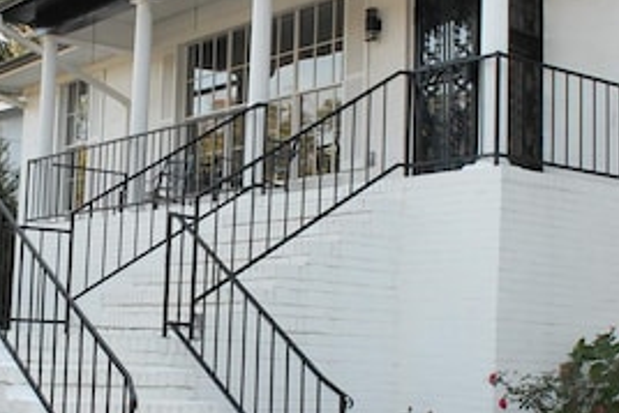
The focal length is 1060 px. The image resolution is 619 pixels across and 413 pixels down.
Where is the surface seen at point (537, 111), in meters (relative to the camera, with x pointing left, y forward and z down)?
(-1.75, 8.71, -0.74)

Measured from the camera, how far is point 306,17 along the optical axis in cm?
1127

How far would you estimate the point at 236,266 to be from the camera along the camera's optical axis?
8.43 meters

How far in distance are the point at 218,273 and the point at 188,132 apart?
4530mm

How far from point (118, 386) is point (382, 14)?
16.1ft

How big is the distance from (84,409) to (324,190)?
347cm

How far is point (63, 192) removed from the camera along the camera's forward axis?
13.6 metres

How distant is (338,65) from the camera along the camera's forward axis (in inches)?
426

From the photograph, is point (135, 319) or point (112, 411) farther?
point (135, 319)

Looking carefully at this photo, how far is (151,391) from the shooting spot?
7075 millimetres

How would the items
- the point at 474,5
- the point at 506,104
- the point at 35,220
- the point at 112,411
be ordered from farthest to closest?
the point at 35,220, the point at 474,5, the point at 506,104, the point at 112,411

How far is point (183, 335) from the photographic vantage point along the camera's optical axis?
24.9ft

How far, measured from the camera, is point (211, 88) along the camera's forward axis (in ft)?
41.1

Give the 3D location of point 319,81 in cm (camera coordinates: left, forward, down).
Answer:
(-9, 1098, -127)

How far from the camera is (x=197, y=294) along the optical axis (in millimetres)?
8266

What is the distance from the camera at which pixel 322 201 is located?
8.46 m

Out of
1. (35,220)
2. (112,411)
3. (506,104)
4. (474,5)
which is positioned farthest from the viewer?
(35,220)

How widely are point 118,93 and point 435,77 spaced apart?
571 cm

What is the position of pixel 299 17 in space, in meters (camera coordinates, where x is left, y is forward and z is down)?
(0.12, 11.32, -1.99)

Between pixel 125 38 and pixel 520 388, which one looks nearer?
pixel 520 388

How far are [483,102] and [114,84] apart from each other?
745cm

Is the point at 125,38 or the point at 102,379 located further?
the point at 125,38

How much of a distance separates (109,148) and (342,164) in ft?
13.6
